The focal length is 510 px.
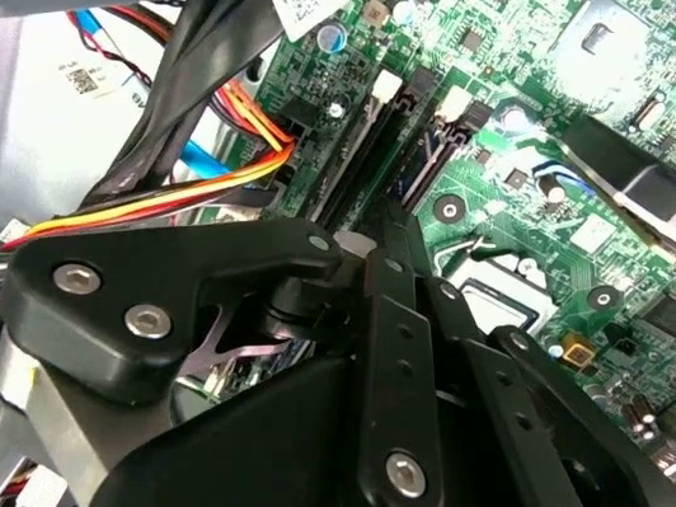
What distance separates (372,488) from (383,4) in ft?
0.463

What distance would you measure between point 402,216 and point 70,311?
0.112 meters

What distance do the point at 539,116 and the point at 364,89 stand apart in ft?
0.195

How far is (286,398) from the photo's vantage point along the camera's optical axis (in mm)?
77

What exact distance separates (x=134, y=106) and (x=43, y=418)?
0.092 meters

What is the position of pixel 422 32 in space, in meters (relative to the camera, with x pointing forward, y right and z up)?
(0.157, 0.026, 0.069)

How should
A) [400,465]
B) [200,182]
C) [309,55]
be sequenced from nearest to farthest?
[400,465]
[200,182]
[309,55]

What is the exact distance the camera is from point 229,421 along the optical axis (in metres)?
0.069

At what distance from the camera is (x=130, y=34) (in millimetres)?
130

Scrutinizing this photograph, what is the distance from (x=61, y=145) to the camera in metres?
0.207

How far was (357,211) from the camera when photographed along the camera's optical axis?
187mm

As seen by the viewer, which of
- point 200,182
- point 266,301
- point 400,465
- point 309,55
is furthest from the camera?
point 309,55

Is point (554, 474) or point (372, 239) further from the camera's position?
point (372, 239)

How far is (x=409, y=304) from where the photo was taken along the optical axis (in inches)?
4.32

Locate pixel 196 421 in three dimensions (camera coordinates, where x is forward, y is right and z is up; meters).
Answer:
(0.069, -0.019, -0.023)

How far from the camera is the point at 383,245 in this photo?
14.2 cm

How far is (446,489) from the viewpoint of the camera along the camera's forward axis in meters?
0.073

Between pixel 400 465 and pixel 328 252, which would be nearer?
pixel 400 465

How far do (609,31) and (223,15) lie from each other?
0.391 feet

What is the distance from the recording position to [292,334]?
0.114 metres

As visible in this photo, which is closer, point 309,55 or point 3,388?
point 3,388

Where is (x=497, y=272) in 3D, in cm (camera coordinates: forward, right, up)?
(19.2, 6.2, -0.7)

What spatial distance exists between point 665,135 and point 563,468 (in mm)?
137
